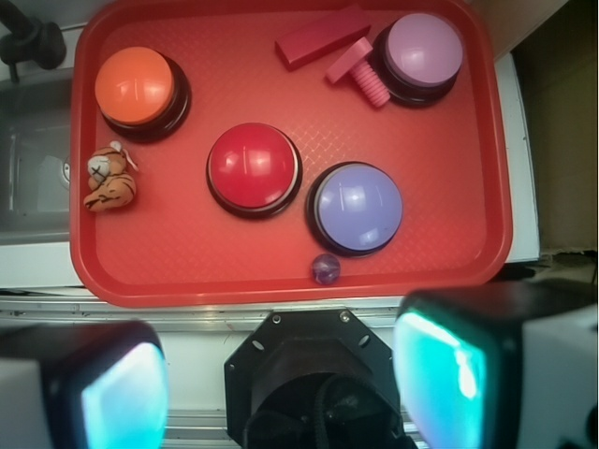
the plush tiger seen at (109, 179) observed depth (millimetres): 260
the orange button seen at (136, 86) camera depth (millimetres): 259
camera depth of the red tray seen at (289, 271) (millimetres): 288
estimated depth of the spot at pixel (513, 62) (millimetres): 315
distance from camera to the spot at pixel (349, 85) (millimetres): 301
